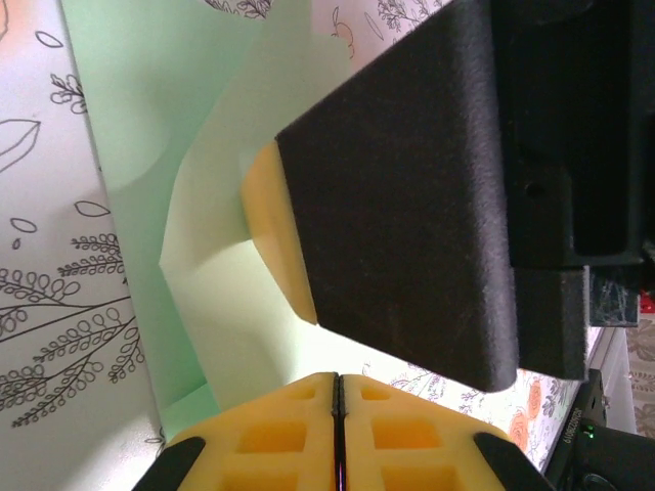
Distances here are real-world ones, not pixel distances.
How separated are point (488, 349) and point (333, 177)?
3.7cm

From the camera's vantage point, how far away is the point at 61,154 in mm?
86

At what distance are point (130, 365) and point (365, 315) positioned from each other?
6.1 cm

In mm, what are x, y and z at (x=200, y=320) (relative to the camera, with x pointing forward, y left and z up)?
(107, 35, -20)

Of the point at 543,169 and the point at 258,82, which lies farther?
the point at 258,82

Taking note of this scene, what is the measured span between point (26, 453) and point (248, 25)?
0.124 meters

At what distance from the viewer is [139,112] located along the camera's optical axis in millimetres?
98

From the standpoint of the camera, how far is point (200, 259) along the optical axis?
107 millimetres

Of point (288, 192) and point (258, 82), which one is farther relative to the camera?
point (258, 82)

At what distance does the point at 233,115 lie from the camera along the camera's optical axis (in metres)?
0.116

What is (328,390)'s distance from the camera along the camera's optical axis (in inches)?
3.16

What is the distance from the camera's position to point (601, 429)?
0.344m

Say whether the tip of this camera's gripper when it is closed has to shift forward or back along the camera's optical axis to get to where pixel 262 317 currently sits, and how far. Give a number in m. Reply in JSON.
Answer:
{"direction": "forward", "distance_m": 0.027}

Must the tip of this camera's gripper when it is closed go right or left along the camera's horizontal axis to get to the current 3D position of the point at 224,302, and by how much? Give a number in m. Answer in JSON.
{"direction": "left", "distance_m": 0.032}

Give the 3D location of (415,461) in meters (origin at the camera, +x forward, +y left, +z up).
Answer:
(0.058, -0.012, -0.032)

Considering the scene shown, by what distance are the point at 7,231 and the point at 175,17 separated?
2.68 inches

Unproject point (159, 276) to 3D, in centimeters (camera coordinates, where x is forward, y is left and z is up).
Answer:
(10.1, 4.4, -0.8)

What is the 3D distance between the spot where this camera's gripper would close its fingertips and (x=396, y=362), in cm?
8.5

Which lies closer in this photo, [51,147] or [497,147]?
[497,147]

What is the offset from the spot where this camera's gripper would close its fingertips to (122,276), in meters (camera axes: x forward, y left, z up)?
(0.001, 0.052, 0.027)

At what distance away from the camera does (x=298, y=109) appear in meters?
0.135

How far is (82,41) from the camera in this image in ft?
0.295

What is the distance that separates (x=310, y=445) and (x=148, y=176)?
0.245 feet

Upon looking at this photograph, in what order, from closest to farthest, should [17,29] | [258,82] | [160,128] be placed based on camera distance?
[17,29], [160,128], [258,82]

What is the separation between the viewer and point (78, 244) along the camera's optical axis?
0.088 metres

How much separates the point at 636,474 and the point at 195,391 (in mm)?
364

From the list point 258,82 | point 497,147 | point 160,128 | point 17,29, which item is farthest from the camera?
point 258,82
